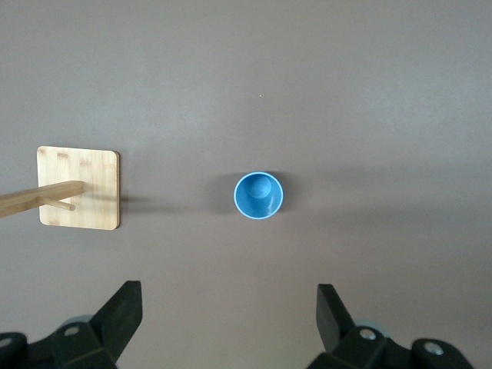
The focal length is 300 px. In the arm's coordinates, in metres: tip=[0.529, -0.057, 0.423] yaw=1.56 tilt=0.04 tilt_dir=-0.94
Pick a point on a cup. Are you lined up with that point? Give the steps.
Cup: pixel (258, 194)
Where the gripper would land: (251, 194)
Gap right in the image ≈ 0.015 m
Gap up in the image ≈ -0.001 m
Image right, in the arm's axes = (cos(yaw), sin(yaw)) = (cos(1.56), sin(1.56)) = (0.011, 1.000)
Image up, in the arm's axes = (-sin(yaw), cos(yaw)) = (-1.000, 0.011)
Move = gap right × image right + gap up × image up = 0.015 × (0.011, 1.000) + (-0.001) × (-1.000, 0.011) = (0.001, 0.015) m
Goal = tip + move = (0.529, -0.057) + (0.001, 0.015) = (0.530, -0.042) m
Distance to move = √(0.001² + 0.015²) = 0.015 m
Lined up (within 0.02 m)? 0.015 < 0.02, so yes
